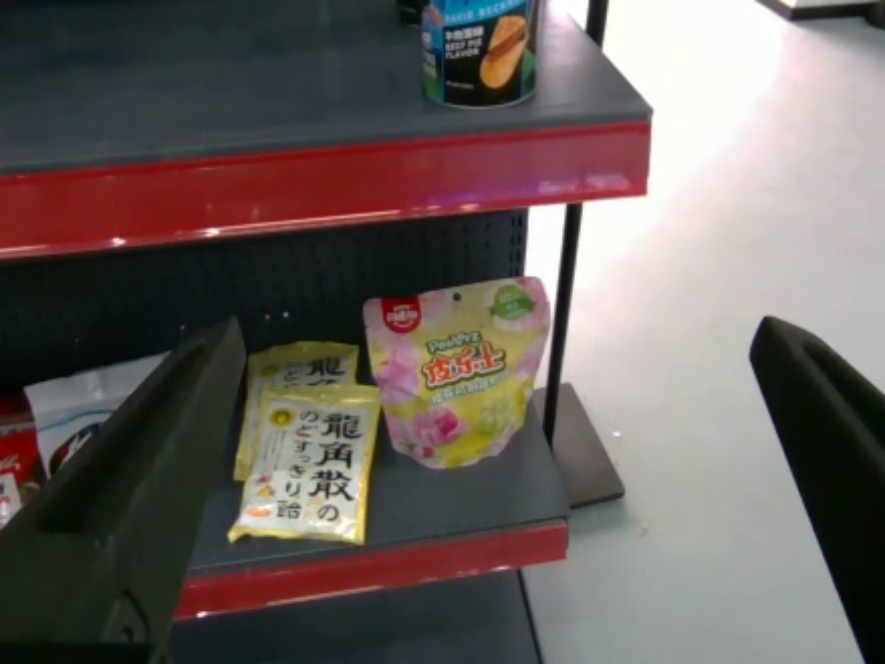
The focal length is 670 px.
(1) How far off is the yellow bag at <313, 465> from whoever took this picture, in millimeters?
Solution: 697 millimeters from the camera.
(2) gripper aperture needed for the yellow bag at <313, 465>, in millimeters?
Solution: Probably around 119 millimeters.
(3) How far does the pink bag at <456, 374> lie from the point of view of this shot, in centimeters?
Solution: The pink bag at <456, 374> sits about 64.5 centimeters away.
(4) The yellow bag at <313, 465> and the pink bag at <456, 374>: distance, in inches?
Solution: roughly 7.2 inches
